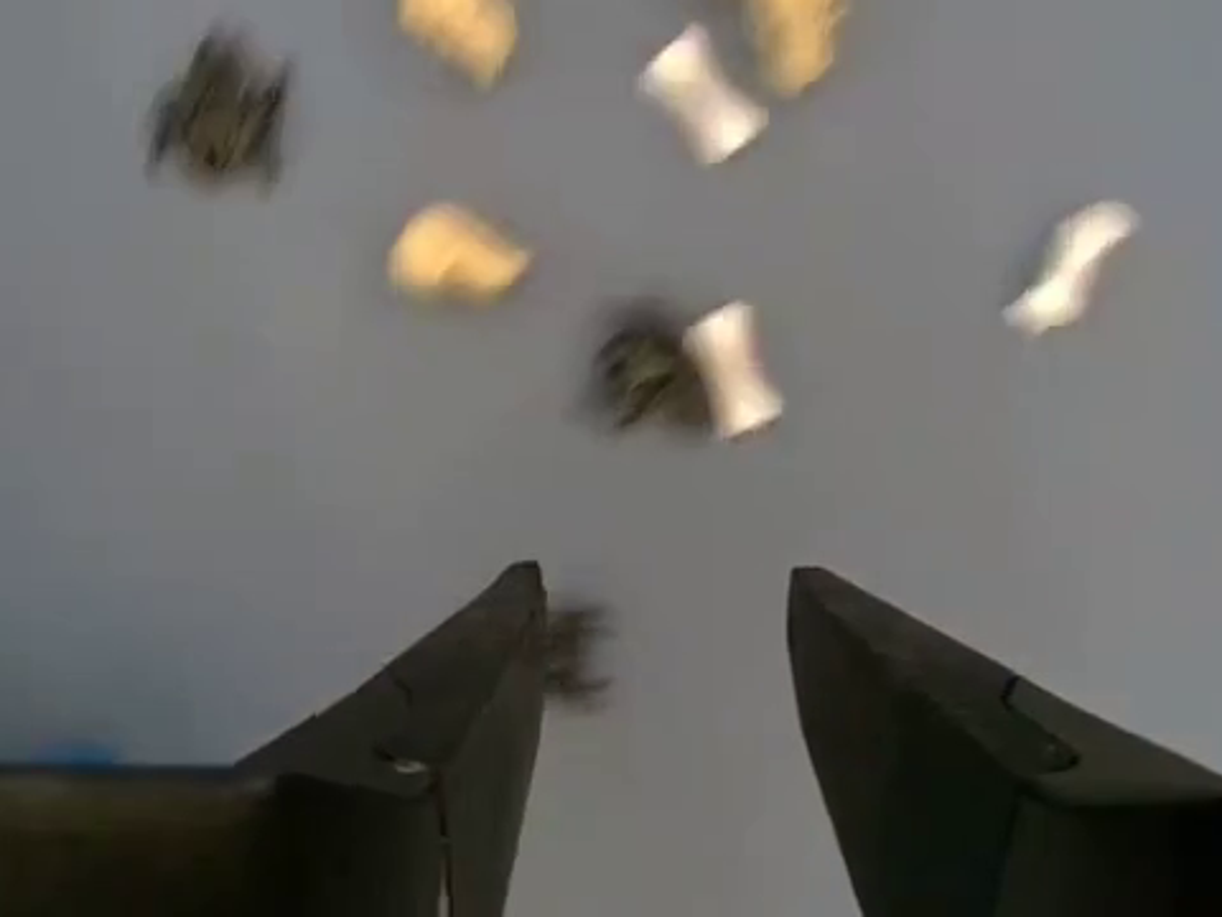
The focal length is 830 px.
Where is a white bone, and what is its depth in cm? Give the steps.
Pixel: (1095, 230)
Edges: (1030, 334), (1112, 202)
Span in the image = √((1112 - 1030)² + (334 - 202)²) = 155 px
True span ≈ 3.3 cm
Depth = focal length · true span / span in the image = 830 · 3.3 / 155 = 17.7 cm
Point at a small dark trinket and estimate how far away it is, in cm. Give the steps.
Pixel: (217, 115)
Edges: (157, 102), (282, 115)
Span in the image = √((282 - 157)² + (115 - 102)²) = 126 px
True span ≈ 2.6 cm
Depth = focal length · true span / span in the image = 830 · 2.6 / 126 = 17.1 cm
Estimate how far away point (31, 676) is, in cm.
17.5
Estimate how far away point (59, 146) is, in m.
0.166
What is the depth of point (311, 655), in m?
0.177
